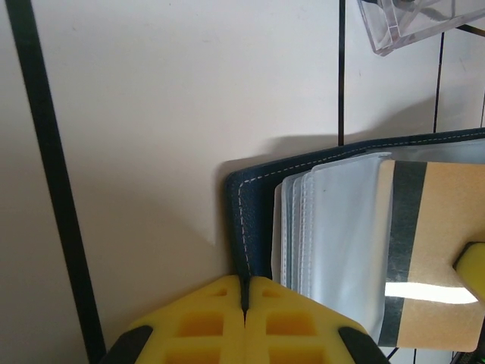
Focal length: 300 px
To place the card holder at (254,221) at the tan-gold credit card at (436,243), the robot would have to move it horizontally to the right in the image.
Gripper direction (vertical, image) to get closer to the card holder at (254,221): up.
